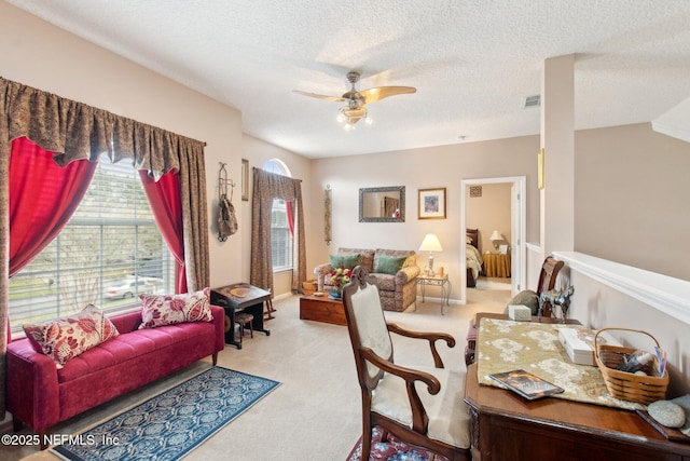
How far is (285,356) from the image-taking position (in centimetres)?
317

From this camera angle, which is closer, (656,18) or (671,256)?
(656,18)

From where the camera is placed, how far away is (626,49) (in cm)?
244

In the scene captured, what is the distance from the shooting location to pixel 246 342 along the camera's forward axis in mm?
3531

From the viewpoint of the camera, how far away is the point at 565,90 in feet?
8.38

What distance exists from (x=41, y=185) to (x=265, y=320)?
2.83m

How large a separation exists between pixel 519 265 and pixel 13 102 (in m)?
5.92

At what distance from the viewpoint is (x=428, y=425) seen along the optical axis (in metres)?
1.35

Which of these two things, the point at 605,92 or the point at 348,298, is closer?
the point at 348,298

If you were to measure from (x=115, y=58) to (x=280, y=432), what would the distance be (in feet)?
10.7

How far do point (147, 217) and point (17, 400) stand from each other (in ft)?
5.38

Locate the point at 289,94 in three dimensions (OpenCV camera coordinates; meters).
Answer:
(-0.60, -1.48, 3.38)

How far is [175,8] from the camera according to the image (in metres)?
2.06

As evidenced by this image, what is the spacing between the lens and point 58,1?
2031 millimetres

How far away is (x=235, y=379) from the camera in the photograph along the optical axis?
269 centimetres

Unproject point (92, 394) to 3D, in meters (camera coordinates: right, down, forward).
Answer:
(-1.65, 1.07, 2.03)

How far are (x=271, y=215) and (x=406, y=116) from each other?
273 cm

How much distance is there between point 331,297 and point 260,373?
170 centimetres

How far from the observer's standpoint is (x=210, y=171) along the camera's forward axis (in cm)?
357

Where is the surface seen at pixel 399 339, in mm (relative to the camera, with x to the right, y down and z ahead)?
(648, 1296, 3703)

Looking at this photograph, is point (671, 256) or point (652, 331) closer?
point (652, 331)

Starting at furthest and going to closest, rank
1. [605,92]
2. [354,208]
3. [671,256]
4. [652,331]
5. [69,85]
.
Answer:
[354,208] → [671,256] → [605,92] → [69,85] → [652,331]

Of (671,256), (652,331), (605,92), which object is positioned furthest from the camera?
(671,256)
